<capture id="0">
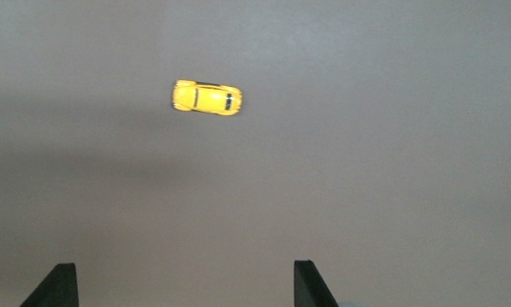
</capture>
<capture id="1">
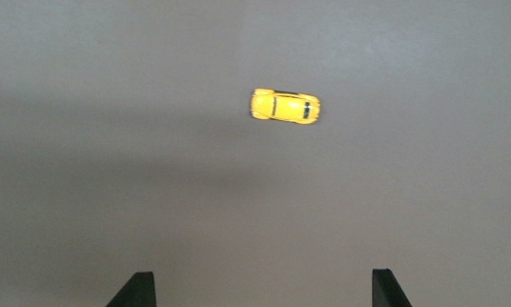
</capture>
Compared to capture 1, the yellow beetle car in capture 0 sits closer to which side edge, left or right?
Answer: left
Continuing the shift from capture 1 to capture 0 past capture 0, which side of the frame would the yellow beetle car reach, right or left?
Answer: left
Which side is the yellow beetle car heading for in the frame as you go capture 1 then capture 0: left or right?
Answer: left
